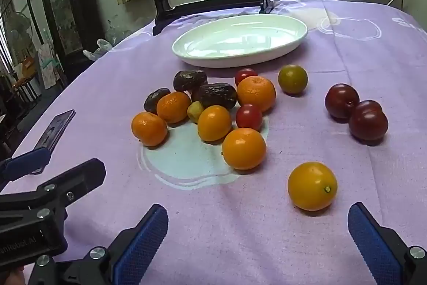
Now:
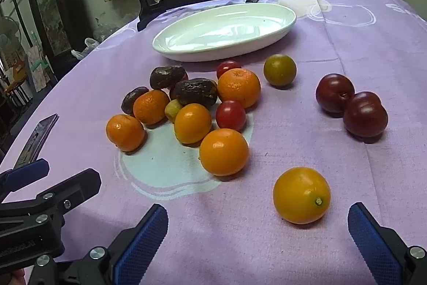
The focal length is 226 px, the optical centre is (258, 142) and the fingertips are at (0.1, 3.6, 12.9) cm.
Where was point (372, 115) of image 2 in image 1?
[374, 120]
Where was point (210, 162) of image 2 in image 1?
[232, 157]
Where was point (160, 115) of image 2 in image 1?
[182, 115]
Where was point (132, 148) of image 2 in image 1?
[155, 143]
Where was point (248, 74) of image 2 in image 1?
[265, 82]
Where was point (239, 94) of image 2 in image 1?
[257, 99]
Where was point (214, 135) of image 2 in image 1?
[237, 133]
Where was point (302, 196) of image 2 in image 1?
[313, 185]
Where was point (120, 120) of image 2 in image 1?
[146, 117]
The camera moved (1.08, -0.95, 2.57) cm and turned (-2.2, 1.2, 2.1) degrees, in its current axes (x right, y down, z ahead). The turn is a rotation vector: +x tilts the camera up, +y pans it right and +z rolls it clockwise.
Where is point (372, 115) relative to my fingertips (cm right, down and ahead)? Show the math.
Same point in image 1: (374, 120)
Lens distortion: too large to triangulate
Depth ≈ 17.1 cm
Right of the camera ≈ 9.5 cm
Down from the camera ≈ -2.3 cm
From the fingertips = (right, down, depth) - fingertips = (9.5, -2.3, 17.1) - (0.1, 3.6, 12.9) = (9.4, -5.9, 4.2) cm
Would the fingertips close on that exact spot? no
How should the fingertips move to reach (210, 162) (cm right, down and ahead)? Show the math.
Same point in image 1: (232, 157)
Lens distortion: small
Corrected for the turn = (232, 157) rotated by (2.2, -1.2, -2.1) degrees = (228, 149)
Disparity in x = 228 - 210 = 18 px
Pixels from centre = 228 - 258 = -30 px
Depth = (focal length * move right - pixels from centre * move ahead) / disparity = (226 * 1.08 - (-30) * 2.57) / 18 = (244.08 - (-77.1)) / 18 = 321.18 / 18 = 17.8 cm
Right of the camera ≈ -3.9 cm
Down from the camera ≈ 1.7 cm
From the fingertips = (right, down, depth) - fingertips = (-3.9, 1.7, 17.8) - (0.1, 3.6, 12.9) = (-4.0, -1.9, 4.9) cm
Would the fingertips close on that exact spot? no
